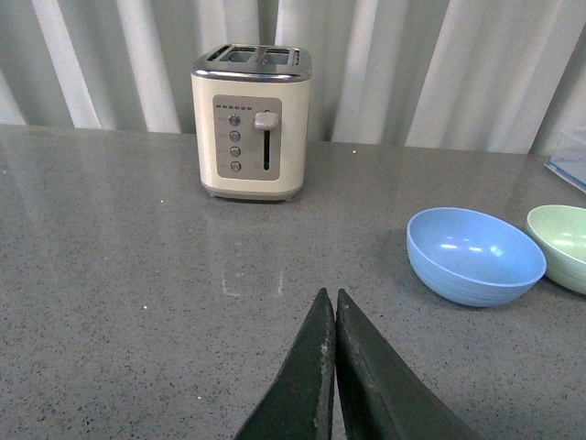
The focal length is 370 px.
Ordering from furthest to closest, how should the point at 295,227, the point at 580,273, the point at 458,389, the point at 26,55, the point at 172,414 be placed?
the point at 26,55 > the point at 295,227 > the point at 580,273 > the point at 458,389 > the point at 172,414

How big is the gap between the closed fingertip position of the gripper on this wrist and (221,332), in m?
0.250

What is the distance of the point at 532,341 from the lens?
0.335 metres

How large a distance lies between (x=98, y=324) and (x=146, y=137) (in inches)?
20.30

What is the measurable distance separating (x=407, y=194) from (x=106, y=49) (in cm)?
62.4

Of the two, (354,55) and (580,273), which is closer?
(580,273)

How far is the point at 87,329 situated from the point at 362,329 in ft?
1.058

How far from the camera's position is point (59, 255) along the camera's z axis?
16.25 inches

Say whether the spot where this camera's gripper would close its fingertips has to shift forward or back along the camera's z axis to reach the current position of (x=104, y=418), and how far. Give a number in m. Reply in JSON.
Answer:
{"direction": "forward", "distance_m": 0.156}

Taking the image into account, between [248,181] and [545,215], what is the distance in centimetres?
37.8

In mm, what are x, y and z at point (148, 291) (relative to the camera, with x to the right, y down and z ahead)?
(-146, 67, 370)

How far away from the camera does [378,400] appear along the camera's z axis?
0.063 meters

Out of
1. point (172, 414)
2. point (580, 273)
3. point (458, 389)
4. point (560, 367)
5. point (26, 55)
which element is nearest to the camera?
point (172, 414)

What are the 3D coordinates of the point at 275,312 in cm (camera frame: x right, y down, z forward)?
(-1.7, 8.4, 35.4)

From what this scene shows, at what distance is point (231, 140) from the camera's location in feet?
1.522

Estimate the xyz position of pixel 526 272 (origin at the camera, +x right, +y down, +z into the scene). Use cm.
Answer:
(23.2, 4.7, 35.8)

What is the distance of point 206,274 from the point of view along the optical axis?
395 mm

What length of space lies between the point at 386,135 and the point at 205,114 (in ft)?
1.457

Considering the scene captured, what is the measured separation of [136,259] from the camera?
0.412m

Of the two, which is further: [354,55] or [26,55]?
[26,55]

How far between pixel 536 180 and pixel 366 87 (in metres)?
0.351

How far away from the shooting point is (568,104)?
28.37 inches

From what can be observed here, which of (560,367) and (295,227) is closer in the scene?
(560,367)

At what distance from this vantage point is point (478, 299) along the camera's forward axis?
1.093 feet

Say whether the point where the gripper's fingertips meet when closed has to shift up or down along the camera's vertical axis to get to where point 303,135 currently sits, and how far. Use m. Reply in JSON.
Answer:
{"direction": "up", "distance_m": 0.139}

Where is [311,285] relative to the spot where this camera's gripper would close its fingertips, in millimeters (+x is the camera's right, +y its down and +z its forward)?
(11, 42, 286)

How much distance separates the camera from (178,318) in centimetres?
34.0
